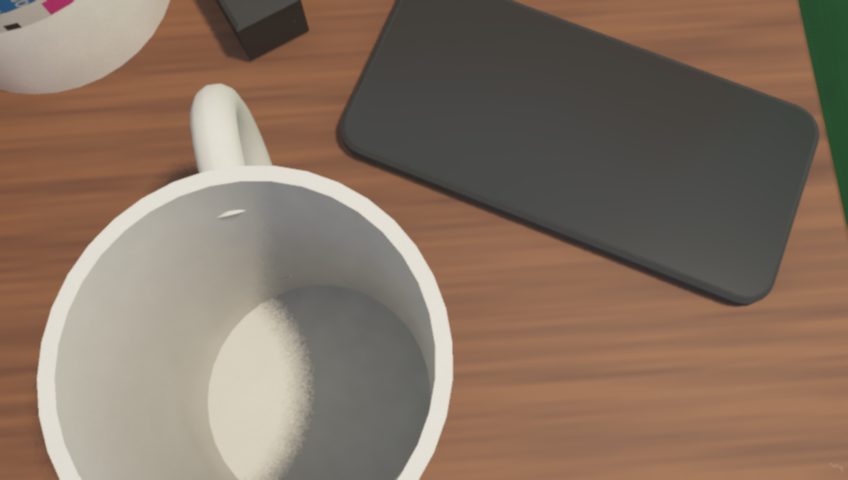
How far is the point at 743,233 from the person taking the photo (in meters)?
0.248

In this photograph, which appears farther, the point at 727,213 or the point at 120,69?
the point at 120,69

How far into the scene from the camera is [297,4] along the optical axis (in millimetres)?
255

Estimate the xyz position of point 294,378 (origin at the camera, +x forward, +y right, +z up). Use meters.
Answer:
(0.241, -0.039, -0.042)

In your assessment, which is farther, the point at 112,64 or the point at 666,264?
the point at 112,64

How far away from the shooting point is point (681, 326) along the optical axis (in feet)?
0.819

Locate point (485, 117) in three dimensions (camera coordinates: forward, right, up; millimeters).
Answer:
(258, 20, 40)

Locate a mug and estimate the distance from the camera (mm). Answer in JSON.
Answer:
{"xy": [246, 330], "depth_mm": 245}

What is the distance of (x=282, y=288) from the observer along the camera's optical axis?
0.794 ft

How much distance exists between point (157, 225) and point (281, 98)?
0.403 ft

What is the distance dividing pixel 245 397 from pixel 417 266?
0.117m

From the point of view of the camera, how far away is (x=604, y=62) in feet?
0.862

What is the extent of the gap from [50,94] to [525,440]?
0.635 feet

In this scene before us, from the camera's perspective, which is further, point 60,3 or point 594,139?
point 594,139

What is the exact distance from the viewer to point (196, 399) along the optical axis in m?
0.227

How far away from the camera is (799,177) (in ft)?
0.830

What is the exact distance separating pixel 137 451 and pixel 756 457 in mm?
177

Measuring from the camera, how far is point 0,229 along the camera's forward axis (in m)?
0.257
